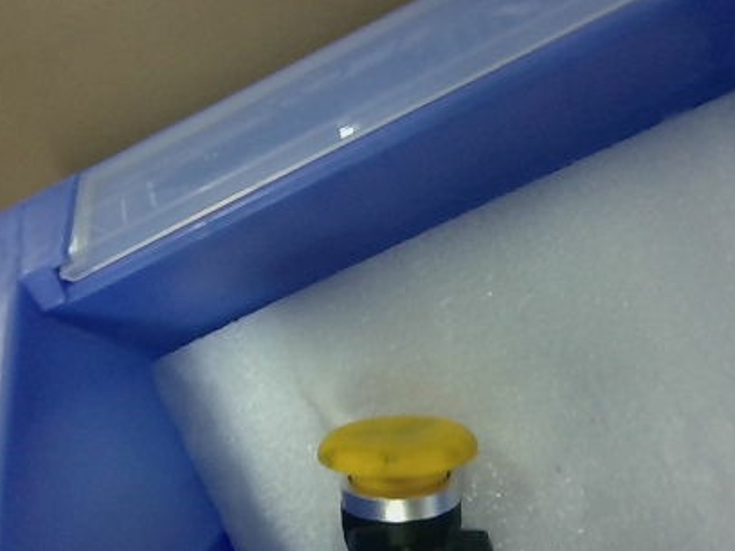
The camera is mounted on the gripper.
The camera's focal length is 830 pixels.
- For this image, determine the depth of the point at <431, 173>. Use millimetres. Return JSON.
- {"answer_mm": 204}
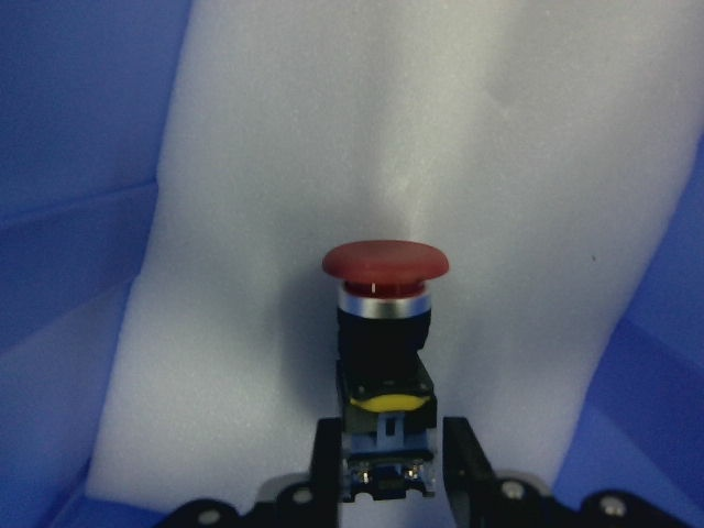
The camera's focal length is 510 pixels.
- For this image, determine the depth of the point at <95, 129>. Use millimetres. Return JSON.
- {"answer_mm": 128}
